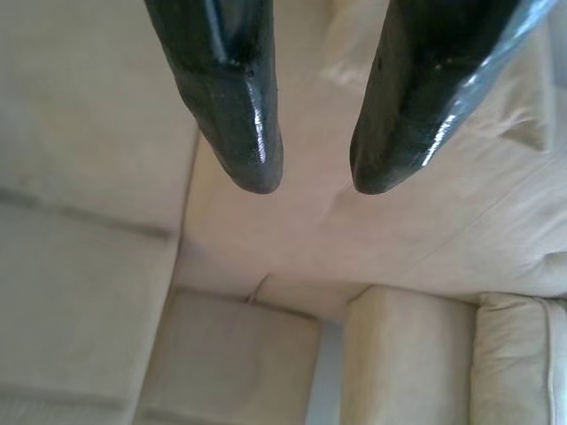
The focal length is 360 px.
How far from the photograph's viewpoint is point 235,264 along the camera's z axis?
963mm

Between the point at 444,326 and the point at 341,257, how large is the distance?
33.3 cm

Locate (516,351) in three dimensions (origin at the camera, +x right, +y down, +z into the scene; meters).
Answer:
(0.569, 0.351, 0.876)

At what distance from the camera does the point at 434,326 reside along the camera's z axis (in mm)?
929

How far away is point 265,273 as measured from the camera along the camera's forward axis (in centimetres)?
97.6

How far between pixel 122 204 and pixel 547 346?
3.543 ft

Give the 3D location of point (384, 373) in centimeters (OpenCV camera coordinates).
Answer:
(24.4, 40.0, 86.4)

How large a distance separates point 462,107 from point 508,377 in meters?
1.033

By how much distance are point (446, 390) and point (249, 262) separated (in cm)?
56.3

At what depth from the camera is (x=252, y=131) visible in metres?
0.067

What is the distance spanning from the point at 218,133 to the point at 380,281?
0.952m

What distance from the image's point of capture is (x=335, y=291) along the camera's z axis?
100.8cm

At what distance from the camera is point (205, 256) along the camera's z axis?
956 mm

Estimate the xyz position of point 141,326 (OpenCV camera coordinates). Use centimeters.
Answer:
(-33.6, 27.9, 84.4)

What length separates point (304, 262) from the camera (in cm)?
93.3

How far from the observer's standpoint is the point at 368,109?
79 millimetres

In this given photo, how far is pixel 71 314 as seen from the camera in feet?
2.820

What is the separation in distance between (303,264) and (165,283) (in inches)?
13.67
